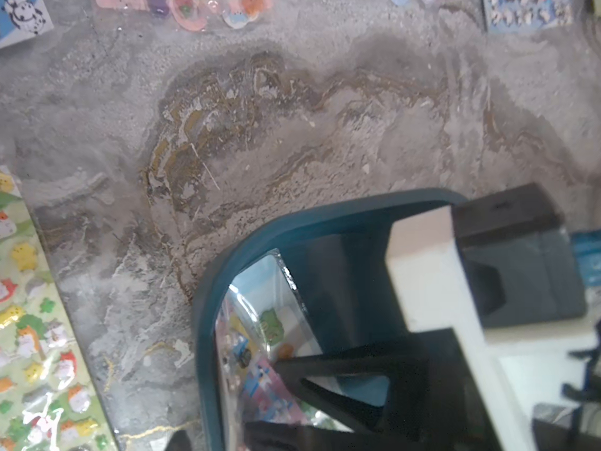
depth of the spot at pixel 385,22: 24.5 centimetres
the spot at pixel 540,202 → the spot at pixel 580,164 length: 30.2 centimetres
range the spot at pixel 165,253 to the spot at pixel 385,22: 19.5 centimetres
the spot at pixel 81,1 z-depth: 15.7 centimetres
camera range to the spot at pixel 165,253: 17.5 centimetres
